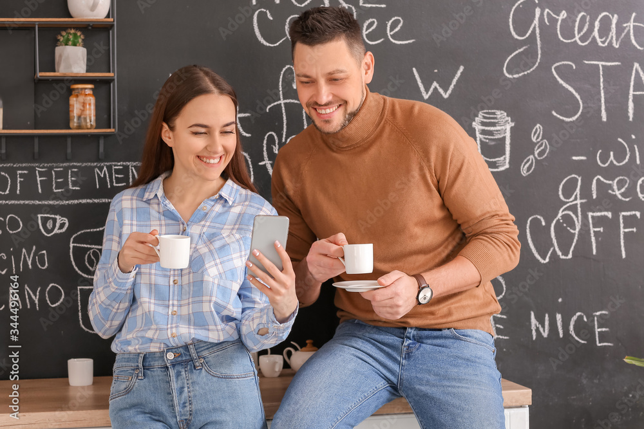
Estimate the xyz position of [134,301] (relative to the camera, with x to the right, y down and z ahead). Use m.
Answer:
(-0.56, 0.26, 1.65)

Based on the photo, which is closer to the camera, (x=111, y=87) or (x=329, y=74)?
(x=329, y=74)

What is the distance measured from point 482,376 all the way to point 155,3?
1823mm

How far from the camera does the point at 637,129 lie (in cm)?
244

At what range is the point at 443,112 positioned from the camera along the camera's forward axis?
75.8 inches

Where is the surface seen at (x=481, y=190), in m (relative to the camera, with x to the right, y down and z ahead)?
(0.53, -0.08, 1.83)

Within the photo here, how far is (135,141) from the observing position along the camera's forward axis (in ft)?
7.25

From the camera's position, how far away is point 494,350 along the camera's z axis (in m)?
1.87

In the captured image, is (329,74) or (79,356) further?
(79,356)

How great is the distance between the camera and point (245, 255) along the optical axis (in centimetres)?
171

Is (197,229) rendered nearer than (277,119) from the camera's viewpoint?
Yes

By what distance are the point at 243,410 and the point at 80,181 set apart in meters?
1.17

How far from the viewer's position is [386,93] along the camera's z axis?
2.33 meters

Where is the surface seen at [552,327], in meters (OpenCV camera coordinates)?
(1.00, 0.49, 2.40)

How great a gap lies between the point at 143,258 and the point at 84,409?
626 millimetres

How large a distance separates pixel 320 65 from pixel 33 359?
159 centimetres

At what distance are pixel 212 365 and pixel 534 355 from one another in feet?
4.84

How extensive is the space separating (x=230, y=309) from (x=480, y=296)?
0.83 m

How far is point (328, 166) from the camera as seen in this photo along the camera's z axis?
1960 millimetres

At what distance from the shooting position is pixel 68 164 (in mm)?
2168

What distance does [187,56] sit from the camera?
222 cm
